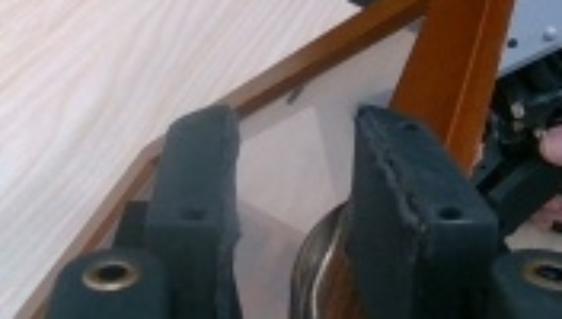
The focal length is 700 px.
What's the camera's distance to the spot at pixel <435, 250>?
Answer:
About 77 millimetres from the camera.
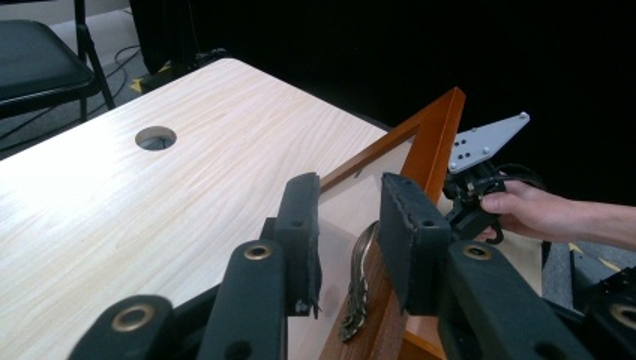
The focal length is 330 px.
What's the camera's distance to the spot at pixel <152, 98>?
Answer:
About 483 millimetres from the camera.
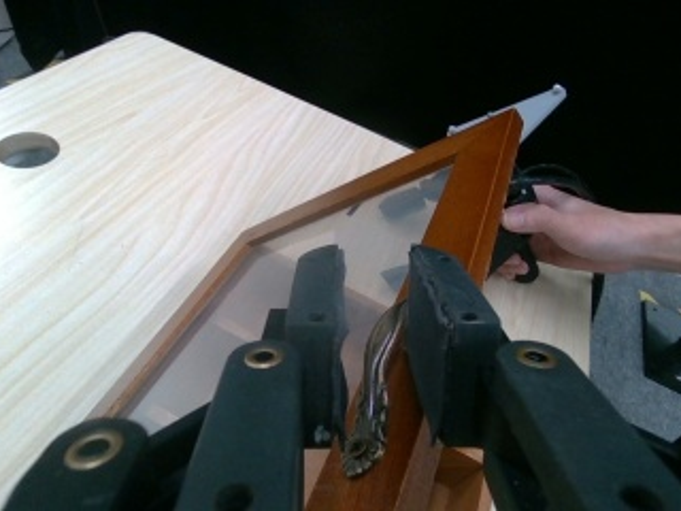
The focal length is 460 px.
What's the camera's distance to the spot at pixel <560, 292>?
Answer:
About 449 millimetres from the camera.
